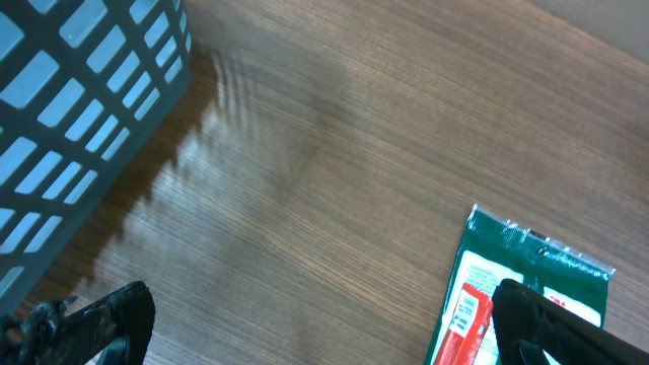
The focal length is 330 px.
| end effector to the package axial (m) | 0.167 |
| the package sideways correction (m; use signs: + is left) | -0.163 |
